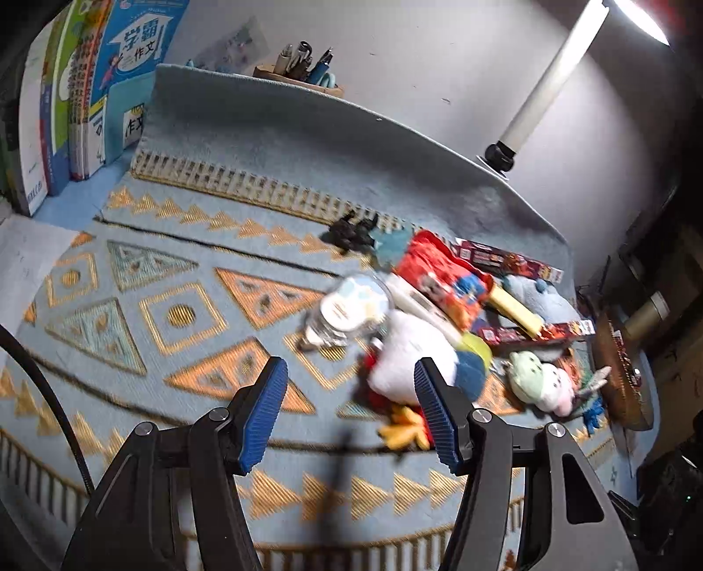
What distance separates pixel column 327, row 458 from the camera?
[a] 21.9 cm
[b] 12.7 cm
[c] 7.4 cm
[b]
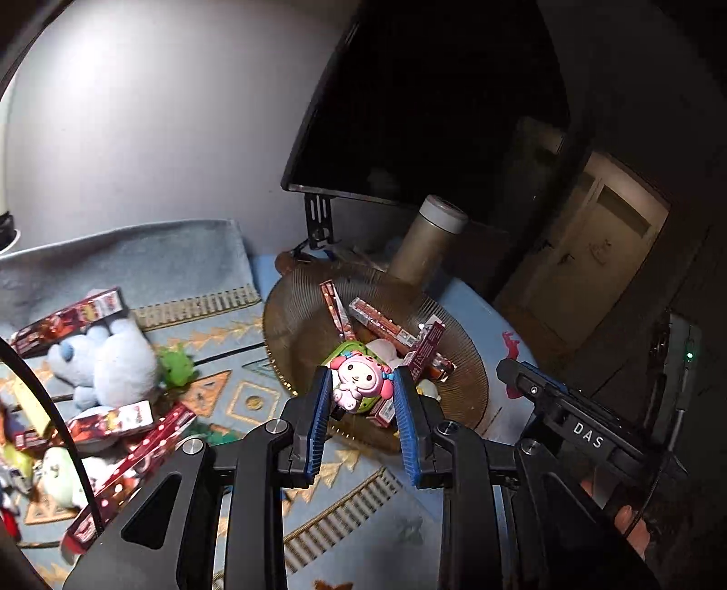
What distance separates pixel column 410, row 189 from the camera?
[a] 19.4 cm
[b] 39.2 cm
[b]
